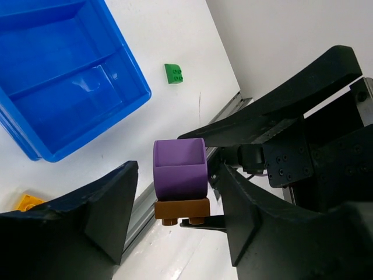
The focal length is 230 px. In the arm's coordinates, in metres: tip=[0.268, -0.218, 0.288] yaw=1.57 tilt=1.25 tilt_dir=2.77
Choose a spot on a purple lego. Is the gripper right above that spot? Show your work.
Purple lego: pixel (180, 168)
Where the gripper would land: (177, 167)
Error right in the picture ≈ -0.009 m
Error up in the picture ≈ -0.001 m
Picture right, in the arm's axes = (cos(yaw), sin(yaw)) = (cos(1.57), sin(1.57)) = (0.001, 1.000)
Picture up, in the arm's axes = (-sin(yaw), cos(yaw)) = (-1.000, 0.001)
Move = error right · picture right + error up · picture up = -0.009 · (0.001, 1.000) + (-0.001) · (-1.000, 0.001) = (0.001, -0.009) m
New position = tip + move = (0.268, -0.218) + (0.001, -0.009) = (0.269, -0.227) m
Length of the move = √(0.001² + (-0.009)²) = 0.009 m
Lined up (within 0.02 m)? 0.009 < 0.02, so yes
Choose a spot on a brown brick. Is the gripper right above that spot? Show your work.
Brown brick: pixel (181, 208)
Where the gripper would land: (177, 167)
Error right in the picture ≈ -0.007 m
Error up in the picture ≈ -0.024 m
Picture right, in the arm's axes = (cos(yaw), sin(yaw)) = (cos(1.57), sin(1.57)) = (0.001, 1.000)
Picture up, in the arm's axes = (-sin(yaw), cos(yaw)) = (-1.000, 0.001)
Move = error right · picture right + error up · picture up = -0.007 · (0.001, 1.000) + (-0.024) · (-1.000, 0.001) = (0.024, -0.007) m
New position = tip + move = (0.268, -0.218) + (0.024, -0.007) = (0.292, -0.225) m
Length of the move = √(0.024² + (-0.007)²) = 0.025 m
Lined up (within 0.02 m)? 0.025 ≥ 0.02, so no
